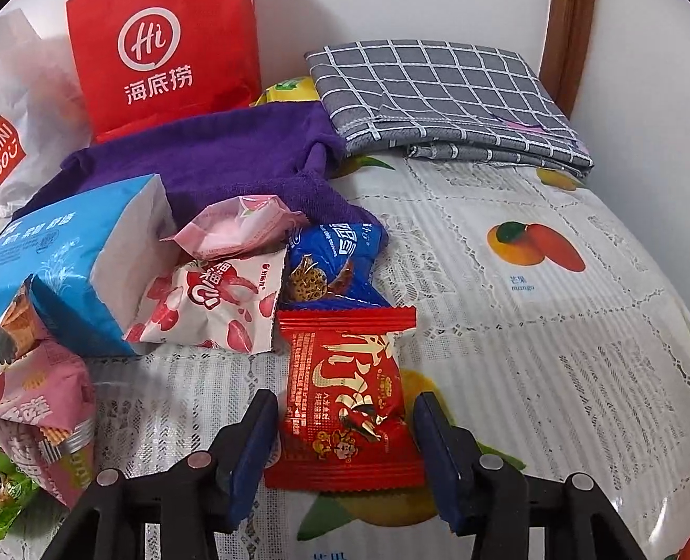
<question>Farther one, the surface at (414, 557) or the surface at (594, 327)? Tell me briefly.</question>
<answer>The surface at (594, 327) is the farther one.</answer>
<question>quick q: the surface at (341, 84) farther from cam than the surface at (284, 453)? Write 1 for yes and 0 for no.</question>
<answer>1</answer>
<question>In this photo, does the surface at (618, 330) lie less than 28cm from the point the shot was taken from? Write 1 for yes and 0 for no.</question>
<answer>1</answer>
<question>What distance is there between the surface at (414, 557) and the surface at (594, 327)? Tell me briefly.</question>
<answer>The distance is about 15.6cm.</answer>
<question>How far is it from the surface at (157, 286) over to the surface at (618, 330)? Tell me briefly.</question>
<answer>That's roughly 26.2cm.</answer>
<question>How far back from the lens is the surface at (157, 286)? Tell me briefly.</question>
<answer>Depth: 14.6cm.</answer>
<question>The surface at (462, 387) is how far from the camera? Tell me briefly.</question>
<answer>I'd say 12.5cm.</answer>
<question>What is the Euclidean distance between the surface at (341, 84) and the surface at (462, 387)? Tell me briefly.</question>
<answer>approx 31.7cm</answer>
